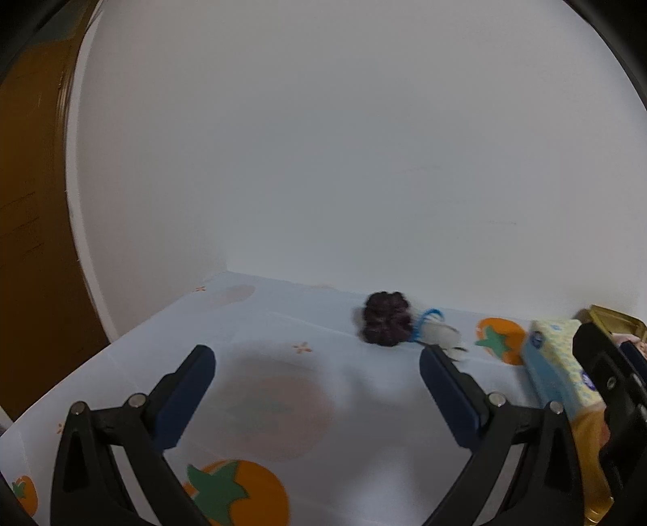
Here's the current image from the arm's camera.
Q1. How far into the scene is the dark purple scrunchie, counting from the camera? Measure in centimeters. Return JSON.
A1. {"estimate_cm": 24.5}

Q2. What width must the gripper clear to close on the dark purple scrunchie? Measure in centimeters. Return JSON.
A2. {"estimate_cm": 5.1}

